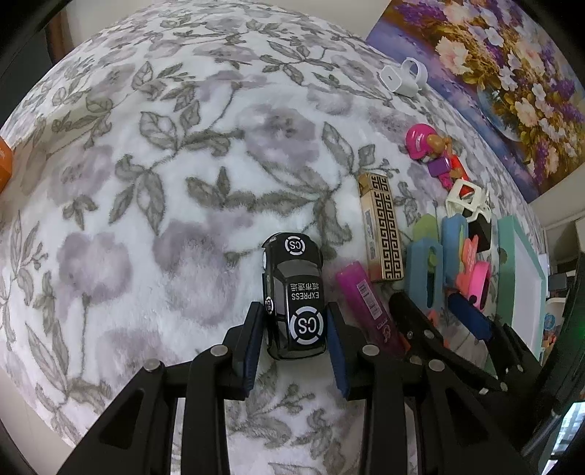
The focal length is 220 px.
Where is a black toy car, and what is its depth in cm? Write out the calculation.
Location: (293, 259)
Endpoints: (290, 233), (297, 358)
Size in the image = √((297 - 290)² + (358 - 233)²) = 125 px
True size ≈ 6.6 cm
Depth = focal length · true size / size in the image = 220 · 6.6 / 125 = 11.6 cm
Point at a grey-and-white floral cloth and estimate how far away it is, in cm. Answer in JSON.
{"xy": [197, 130], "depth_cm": 13.8}
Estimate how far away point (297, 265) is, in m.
0.114
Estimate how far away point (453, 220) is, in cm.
16.9
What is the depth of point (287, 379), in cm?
11.9
